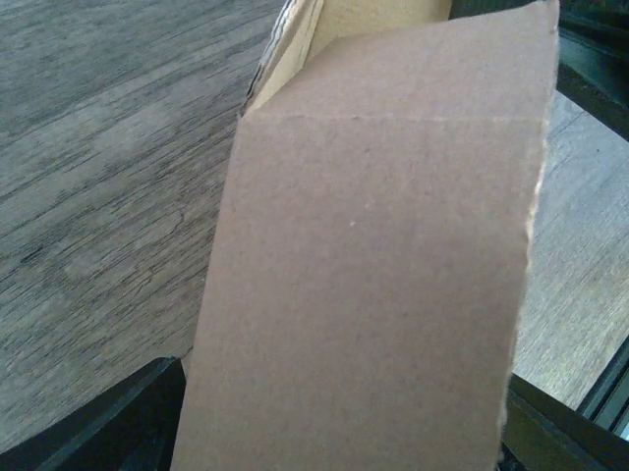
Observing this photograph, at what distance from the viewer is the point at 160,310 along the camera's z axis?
15.5cm

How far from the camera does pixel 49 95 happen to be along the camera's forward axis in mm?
136

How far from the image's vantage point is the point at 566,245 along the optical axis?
28.4 cm

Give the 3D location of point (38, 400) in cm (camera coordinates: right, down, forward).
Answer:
(-10.1, 5.8, 13.7)

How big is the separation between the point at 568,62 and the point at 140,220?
0.151 m

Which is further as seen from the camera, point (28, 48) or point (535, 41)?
point (28, 48)

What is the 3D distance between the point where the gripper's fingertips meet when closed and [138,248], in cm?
9.6

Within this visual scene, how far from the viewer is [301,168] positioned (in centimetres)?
6.4

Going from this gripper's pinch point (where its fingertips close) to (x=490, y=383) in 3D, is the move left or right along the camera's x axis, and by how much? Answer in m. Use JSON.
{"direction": "right", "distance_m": 0.024}

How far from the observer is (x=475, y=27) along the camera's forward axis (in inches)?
2.81

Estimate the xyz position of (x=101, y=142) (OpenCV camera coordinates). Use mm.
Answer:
(-82, -36, 144)

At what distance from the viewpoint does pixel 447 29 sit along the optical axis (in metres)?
0.074

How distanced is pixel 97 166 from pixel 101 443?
4.44 inches

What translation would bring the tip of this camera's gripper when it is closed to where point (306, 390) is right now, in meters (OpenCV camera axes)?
(-0.003, -0.010, -0.033)

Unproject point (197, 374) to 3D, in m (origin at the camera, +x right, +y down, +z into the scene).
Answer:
(-0.022, 0.024, 0.069)

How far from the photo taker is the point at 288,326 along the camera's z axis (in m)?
0.064

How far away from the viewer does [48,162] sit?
136mm

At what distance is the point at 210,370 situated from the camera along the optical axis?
0.068 metres

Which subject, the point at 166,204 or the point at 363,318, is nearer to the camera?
the point at 363,318

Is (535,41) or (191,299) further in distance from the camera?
(191,299)

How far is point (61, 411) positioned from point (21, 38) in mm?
133

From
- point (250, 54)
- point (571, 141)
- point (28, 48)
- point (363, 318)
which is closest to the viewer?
point (363, 318)

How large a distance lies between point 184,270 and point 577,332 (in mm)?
296

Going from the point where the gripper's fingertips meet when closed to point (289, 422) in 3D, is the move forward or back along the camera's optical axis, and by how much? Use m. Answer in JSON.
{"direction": "back", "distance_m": 0.032}

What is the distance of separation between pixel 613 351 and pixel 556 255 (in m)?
0.120

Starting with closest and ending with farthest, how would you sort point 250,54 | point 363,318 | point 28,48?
point 363,318 → point 28,48 → point 250,54

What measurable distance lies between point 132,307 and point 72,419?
0.094 metres
